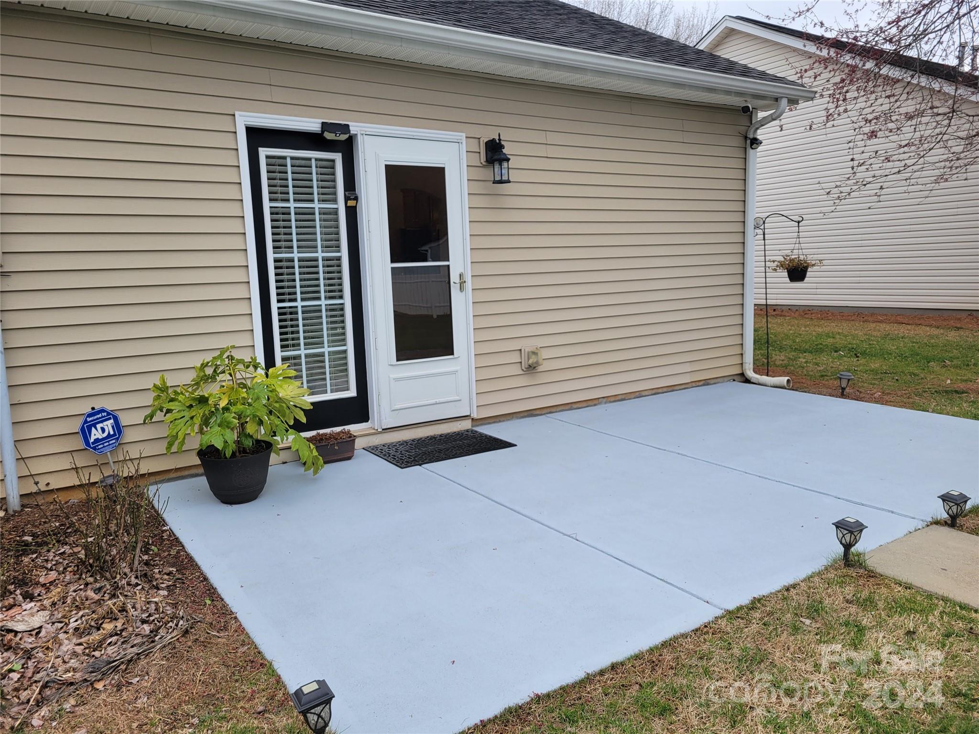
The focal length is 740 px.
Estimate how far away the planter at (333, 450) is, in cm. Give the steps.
Endpoints: (316, 451), (355, 443)
Real size ≈ 26.8 cm
Size in pixels = √((355 − 316)² + (451 − 443)²) = 40 px
Depth = focal length × real size / size in pixels = 740 × 26.8 / 40 = 495.8 cm
